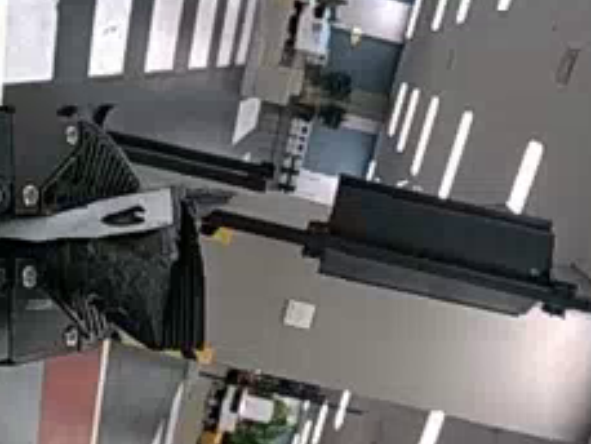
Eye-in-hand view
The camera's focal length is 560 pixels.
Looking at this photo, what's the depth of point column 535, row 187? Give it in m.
3.873 m
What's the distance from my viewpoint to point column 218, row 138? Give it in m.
5.423 m
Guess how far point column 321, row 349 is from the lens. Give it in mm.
2539 mm
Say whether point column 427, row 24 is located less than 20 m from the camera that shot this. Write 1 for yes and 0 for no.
1
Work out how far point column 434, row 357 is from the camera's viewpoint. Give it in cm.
250.1 cm
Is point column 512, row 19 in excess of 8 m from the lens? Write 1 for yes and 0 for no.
0
